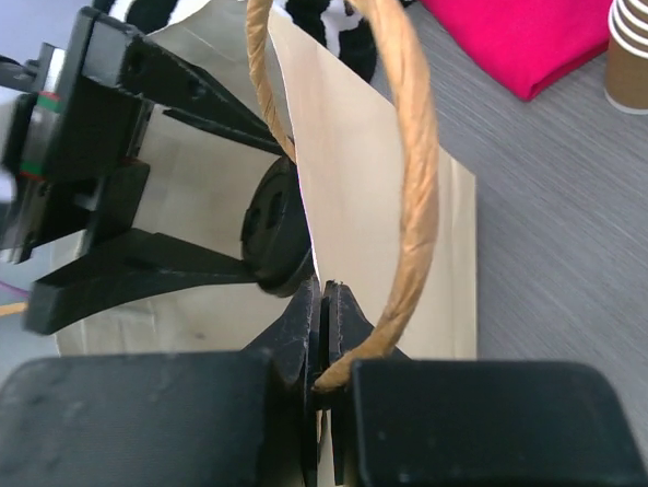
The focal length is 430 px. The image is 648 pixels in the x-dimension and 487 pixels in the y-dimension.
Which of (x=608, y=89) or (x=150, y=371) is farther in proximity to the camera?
(x=608, y=89)

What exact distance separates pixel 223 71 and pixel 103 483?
9.25 inches

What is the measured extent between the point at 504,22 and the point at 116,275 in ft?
1.472

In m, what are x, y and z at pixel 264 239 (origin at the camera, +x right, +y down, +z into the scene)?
(-0.033, -0.002, 0.243)

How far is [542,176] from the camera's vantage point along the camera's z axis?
398 millimetres

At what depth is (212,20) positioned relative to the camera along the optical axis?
0.206 metres

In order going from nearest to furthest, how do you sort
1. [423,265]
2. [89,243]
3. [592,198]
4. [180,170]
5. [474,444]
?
[474,444], [423,265], [89,243], [180,170], [592,198]

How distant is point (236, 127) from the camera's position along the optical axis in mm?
200

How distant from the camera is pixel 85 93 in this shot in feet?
0.498

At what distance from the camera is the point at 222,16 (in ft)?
0.665

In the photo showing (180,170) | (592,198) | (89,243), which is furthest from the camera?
(592,198)

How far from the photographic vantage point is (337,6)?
44.7cm

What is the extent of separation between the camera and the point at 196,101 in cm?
18.2

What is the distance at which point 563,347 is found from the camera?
0.348 meters

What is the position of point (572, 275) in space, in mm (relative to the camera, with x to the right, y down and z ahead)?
(215, 27, 362)

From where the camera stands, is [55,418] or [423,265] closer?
[55,418]

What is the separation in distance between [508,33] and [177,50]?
36.0cm

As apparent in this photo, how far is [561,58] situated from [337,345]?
42.8 centimetres

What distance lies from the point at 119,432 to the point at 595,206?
0.430 meters

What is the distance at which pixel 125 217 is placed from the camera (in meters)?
0.228

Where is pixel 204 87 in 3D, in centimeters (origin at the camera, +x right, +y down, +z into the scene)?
(-5.0, -6.6, 18.2)

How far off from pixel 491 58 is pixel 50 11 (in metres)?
0.597
